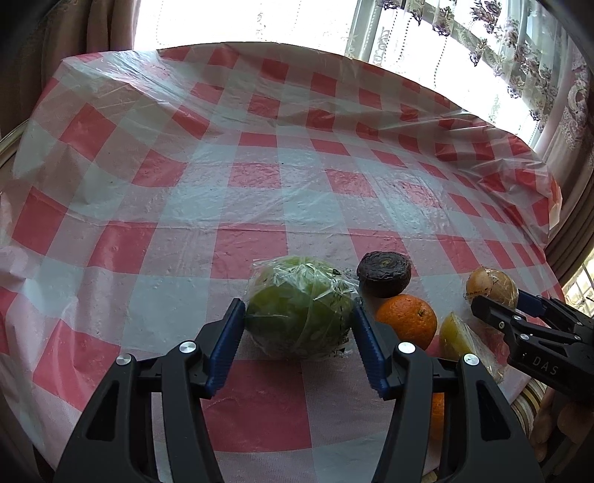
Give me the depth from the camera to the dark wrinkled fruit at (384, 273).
0.144 metres or so.
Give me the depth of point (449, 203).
0.299 metres or so.
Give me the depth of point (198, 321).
0.127 metres or so.
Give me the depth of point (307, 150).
0.317 metres or so.
